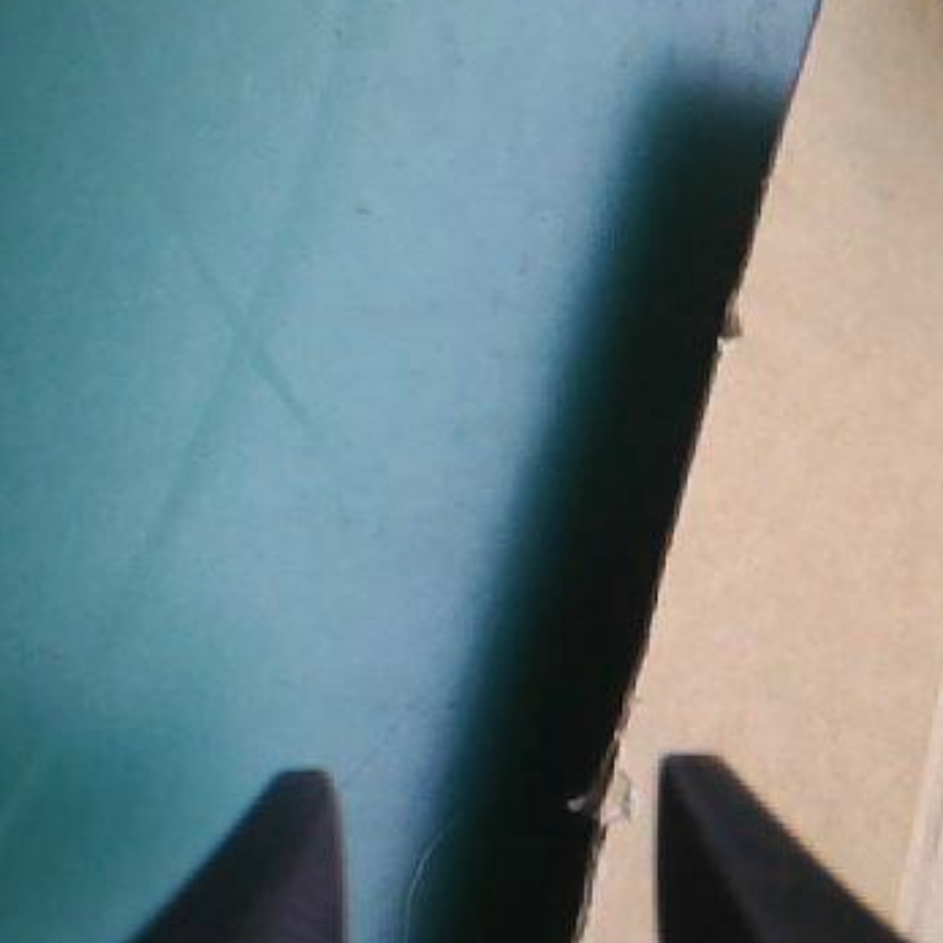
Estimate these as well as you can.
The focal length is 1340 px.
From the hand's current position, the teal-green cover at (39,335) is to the left.
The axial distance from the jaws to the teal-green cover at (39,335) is 5 in.
